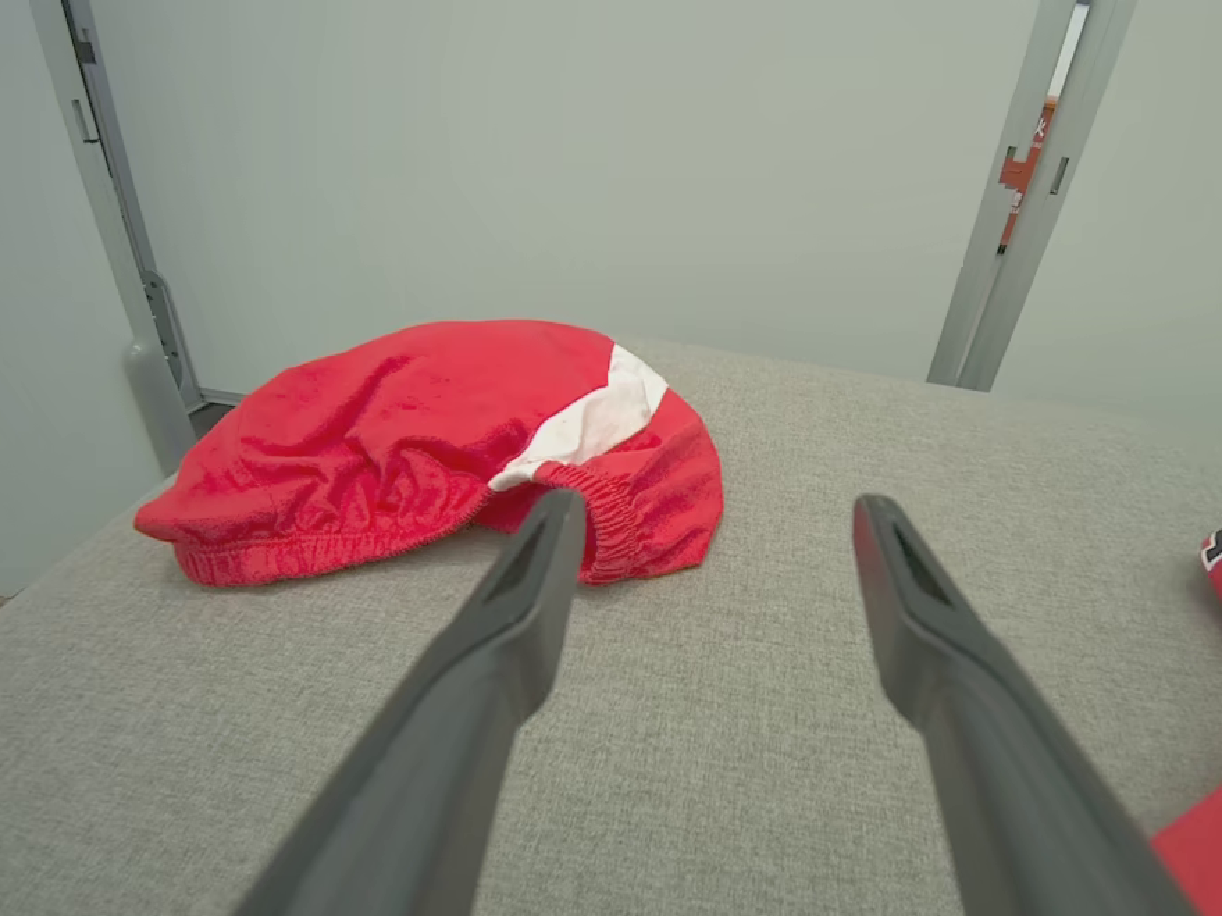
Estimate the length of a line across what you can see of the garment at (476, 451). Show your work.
Physical size ≈ 21.7 cm
Endpoints: (189, 453), (714, 451)
Size in the image = √((714 − 189)² + (453 − 451)²) = 525 px
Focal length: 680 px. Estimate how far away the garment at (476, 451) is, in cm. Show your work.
Depth = focal length × physical size / size in the image = 680 × 21.7 / 525 = 28.1 cm
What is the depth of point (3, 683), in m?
0.213
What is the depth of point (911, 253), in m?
0.705
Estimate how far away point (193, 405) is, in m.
0.901
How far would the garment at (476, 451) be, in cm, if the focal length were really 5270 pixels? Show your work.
Depth = focal length × physical size / size in the image = 5270 × 21.7 / 525 = 217.8 cm
